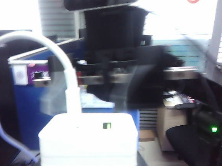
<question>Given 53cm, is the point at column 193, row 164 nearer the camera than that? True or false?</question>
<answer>False</answer>
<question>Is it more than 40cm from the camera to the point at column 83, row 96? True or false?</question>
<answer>True</answer>
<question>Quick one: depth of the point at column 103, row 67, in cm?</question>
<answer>About 19.5cm from the camera.</answer>
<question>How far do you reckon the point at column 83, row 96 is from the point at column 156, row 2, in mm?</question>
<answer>Approximately 1500mm.</answer>
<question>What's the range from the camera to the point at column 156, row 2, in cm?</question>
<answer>183.1cm, roughly.</answer>
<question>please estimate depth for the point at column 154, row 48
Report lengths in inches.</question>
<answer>Roughly 6.6in.</answer>
